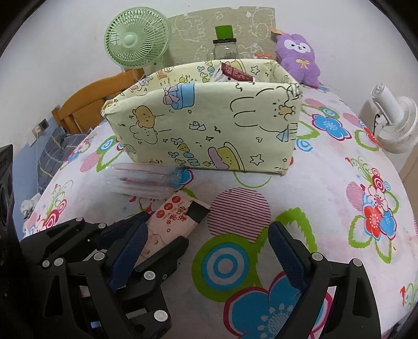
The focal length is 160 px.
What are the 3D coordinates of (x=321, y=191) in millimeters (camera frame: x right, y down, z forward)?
(120, 14, 138)

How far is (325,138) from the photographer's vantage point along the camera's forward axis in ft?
0.63

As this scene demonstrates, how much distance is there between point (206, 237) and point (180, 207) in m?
0.04

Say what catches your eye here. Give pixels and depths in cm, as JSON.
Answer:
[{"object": "red-brown packet", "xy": [234, 72], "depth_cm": 14.0}, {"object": "cloth", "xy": [339, 182], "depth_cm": 14.0}]

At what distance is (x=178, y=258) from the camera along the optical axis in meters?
0.12

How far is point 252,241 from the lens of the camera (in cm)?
12.3

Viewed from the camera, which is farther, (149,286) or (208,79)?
(208,79)

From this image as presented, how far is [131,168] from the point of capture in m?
0.17

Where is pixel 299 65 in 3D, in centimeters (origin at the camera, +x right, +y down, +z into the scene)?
(27.1, -33.4, 32.6)

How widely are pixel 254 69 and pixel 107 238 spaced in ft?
0.91

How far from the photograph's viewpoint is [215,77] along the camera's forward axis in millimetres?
147

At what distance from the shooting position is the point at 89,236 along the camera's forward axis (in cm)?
9.5

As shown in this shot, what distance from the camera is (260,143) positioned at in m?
0.13

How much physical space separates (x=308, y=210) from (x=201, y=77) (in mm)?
242

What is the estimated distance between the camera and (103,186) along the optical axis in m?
0.20

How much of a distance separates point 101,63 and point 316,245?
974 mm

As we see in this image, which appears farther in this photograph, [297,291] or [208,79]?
[208,79]

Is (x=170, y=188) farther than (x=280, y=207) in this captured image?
Yes
